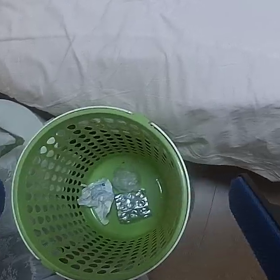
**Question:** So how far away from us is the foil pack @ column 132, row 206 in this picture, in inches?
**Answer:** 22.7 inches

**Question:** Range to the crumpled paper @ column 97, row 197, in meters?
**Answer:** 0.595 meters

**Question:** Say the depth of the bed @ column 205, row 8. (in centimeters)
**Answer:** 46.0 centimeters

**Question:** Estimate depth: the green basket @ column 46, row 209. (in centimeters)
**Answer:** 45.4 centimeters

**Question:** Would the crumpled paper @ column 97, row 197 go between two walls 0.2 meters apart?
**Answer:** yes

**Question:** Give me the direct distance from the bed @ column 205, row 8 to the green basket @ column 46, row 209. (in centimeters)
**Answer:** 46.3 centimeters

